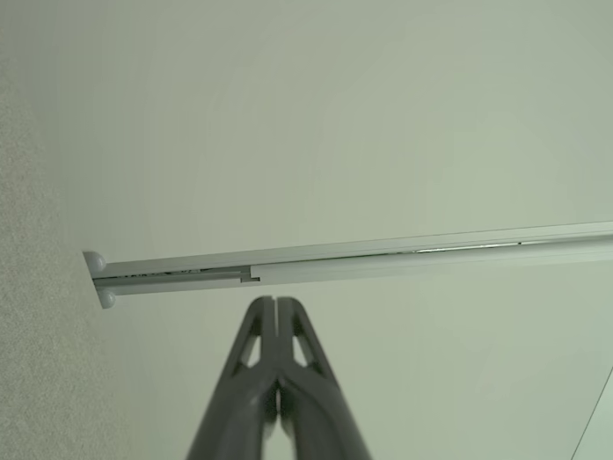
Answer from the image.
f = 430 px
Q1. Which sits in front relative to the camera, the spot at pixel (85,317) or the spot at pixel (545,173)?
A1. spot at pixel (85,317)

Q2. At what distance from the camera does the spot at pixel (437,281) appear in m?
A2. 0.77

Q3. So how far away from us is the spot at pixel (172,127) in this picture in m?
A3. 0.62

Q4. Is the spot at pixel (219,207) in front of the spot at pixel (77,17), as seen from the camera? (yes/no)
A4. no

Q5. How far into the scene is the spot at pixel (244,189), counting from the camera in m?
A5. 0.67

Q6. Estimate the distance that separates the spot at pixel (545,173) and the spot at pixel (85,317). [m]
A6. 0.67

